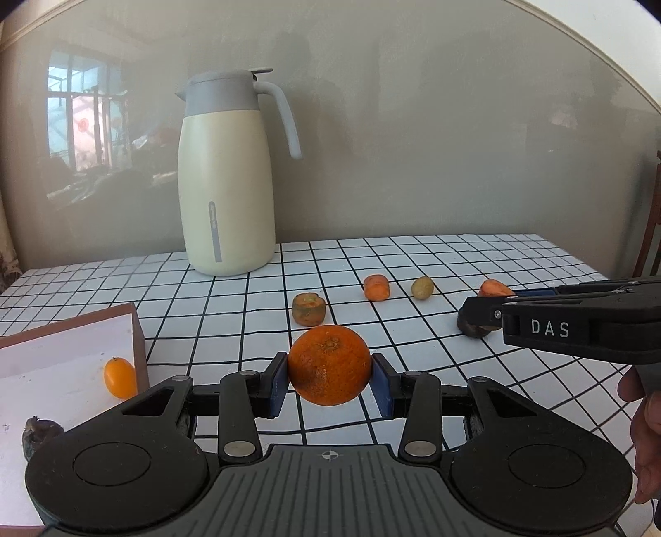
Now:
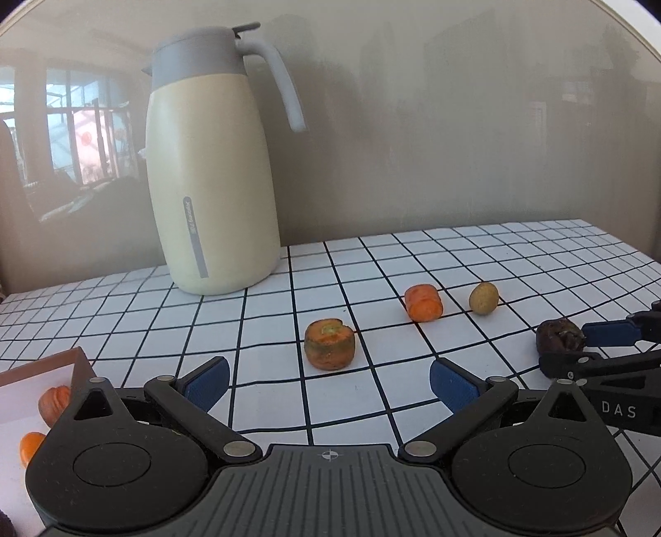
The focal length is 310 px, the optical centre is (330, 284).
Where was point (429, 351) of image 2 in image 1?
[377, 319]
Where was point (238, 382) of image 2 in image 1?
[245, 332]
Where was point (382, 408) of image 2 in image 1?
hidden
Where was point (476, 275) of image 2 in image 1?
[424, 272]
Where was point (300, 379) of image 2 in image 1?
[288, 331]
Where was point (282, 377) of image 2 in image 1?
[275, 329]
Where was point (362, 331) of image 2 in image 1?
[331, 304]
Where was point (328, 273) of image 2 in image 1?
[310, 265]
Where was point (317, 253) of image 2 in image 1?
[303, 249]
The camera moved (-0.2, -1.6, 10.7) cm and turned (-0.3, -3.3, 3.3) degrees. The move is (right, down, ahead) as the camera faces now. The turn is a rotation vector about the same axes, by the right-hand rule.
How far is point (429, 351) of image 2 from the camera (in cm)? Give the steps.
Match in image 1: (377, 319)
Lens distortion: small
Without the rotation = (377, 319) rotated by (0.3, 3.3, -3.3) degrees = (397, 314)
Disparity in y = 314 - 351 = -37 px
Pixels from centre = 314 - 284 = 30 px
Depth = (focal length · move down - pixels from centre · move ahead) / disparity = (310 · (-1.6) - 30 · 10.7) / (-37) = (-496 - 321) / (-37) = -817 / (-37) = 22.1 cm
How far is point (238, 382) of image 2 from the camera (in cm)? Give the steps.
Match in image 1: (245, 332)
Lens distortion: too large to triangulate
Depth by eye ≈ 19.7 cm
